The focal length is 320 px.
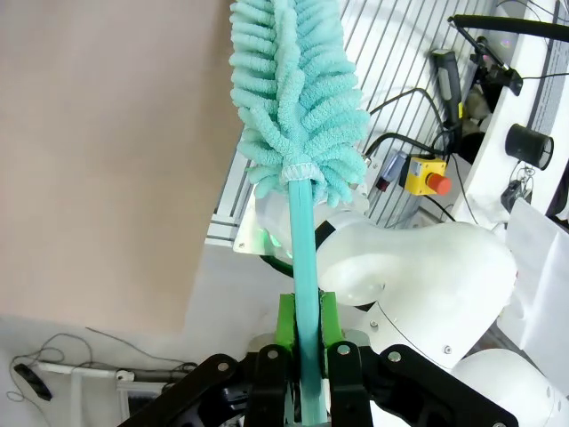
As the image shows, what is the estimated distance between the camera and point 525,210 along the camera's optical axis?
514 millimetres

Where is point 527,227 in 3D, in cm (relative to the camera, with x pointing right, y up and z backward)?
(48.1, -1.7, -52.2)

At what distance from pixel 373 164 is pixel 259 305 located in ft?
4.117

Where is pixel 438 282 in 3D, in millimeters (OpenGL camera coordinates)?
(141, -59, -275)

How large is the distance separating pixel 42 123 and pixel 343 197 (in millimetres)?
310

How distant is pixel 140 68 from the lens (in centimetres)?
27.5

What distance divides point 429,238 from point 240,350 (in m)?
1.709

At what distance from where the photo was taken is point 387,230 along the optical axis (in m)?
0.359

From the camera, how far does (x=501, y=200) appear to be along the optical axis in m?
0.694

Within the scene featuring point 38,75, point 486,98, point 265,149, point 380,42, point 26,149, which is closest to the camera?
point 265,149

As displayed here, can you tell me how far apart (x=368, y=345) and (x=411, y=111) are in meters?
0.589

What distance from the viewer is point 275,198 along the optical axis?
1.691 ft

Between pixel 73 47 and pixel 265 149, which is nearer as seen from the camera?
pixel 265 149

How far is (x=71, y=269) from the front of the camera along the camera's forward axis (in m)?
0.336

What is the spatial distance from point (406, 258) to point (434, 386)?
24.5cm

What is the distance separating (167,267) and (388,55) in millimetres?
512

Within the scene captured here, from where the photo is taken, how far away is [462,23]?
0.401 m

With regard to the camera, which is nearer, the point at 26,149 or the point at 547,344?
the point at 26,149

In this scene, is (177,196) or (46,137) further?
(177,196)

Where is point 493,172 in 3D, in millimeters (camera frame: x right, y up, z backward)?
(474, 107, -633)

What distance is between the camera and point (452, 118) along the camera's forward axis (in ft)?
2.019

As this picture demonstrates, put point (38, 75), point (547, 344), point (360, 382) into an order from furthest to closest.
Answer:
point (547, 344) > point (38, 75) > point (360, 382)

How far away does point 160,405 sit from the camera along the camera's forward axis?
7.9cm
